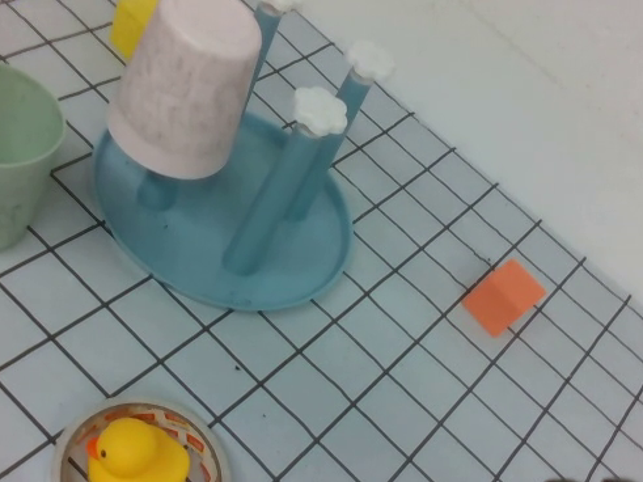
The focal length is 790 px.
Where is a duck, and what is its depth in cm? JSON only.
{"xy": [135, 461], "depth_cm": 37.7}
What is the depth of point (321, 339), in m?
0.512
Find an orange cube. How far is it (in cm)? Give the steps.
Pixel: (504, 296)
Opposite edges: (477, 320), (530, 273)
Apparent size = sqrt((530 - 477)^2 + (320 - 273)^2) = 71 px
Actual size: about 5.0 cm
Distance = focal length * actual size / apparent size = 790 * 5.0 / 71 = 55.6 cm
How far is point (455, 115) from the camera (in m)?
0.674
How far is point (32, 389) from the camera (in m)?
0.420
